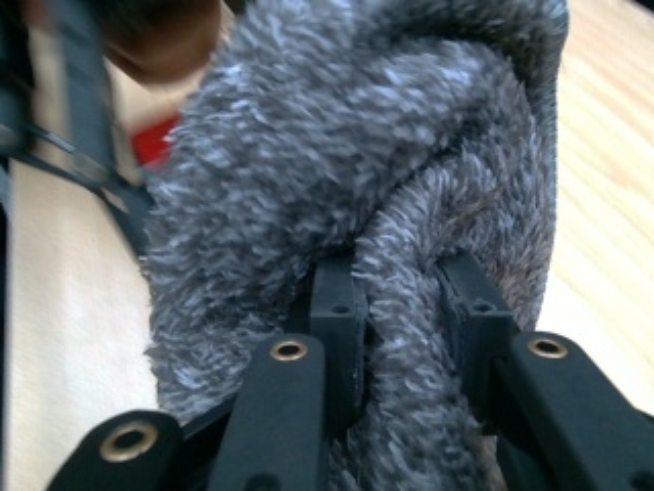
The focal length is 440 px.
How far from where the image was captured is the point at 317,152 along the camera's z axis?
0.253ft

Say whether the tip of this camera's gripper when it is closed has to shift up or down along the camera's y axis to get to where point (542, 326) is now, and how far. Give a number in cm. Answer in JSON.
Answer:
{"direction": "down", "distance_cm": 3.1}

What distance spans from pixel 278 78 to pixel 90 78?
6.4cm

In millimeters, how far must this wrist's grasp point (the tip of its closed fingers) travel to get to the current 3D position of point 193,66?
120

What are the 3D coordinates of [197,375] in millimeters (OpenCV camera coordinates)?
(-25, 25, 87)

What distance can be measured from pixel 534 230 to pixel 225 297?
0.222 ft

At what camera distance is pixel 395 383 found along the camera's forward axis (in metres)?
0.07

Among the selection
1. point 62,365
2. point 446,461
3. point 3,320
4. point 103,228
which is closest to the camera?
point 446,461

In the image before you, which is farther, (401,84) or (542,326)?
(542,326)

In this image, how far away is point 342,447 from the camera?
0.255ft

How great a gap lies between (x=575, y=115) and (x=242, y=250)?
0.34m

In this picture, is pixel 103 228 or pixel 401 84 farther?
pixel 103 228

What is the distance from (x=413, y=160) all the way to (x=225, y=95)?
0.04 metres

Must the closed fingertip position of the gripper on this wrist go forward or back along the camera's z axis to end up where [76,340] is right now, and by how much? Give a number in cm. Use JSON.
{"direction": "forward", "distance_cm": 8.9}

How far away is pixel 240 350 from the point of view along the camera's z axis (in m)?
0.09

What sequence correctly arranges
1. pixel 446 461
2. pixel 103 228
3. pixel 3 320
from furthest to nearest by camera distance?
pixel 3 320 > pixel 103 228 > pixel 446 461

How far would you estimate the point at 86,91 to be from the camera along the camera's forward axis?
0.11m

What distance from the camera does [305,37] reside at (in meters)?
0.08

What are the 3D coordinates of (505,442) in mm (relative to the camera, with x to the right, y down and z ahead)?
(27, 30, 66)

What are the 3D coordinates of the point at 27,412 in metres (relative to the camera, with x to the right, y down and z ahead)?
(-0.118, 0.066, 0.181)

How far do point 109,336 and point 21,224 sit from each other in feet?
0.29

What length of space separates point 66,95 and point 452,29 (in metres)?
0.10

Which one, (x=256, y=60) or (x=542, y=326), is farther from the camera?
(x=542, y=326)

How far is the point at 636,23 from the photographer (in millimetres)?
438

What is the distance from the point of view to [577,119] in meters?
0.33

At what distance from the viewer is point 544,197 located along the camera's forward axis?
0.312 ft

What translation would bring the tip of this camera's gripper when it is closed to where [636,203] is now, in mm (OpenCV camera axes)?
(183, -35, 160)
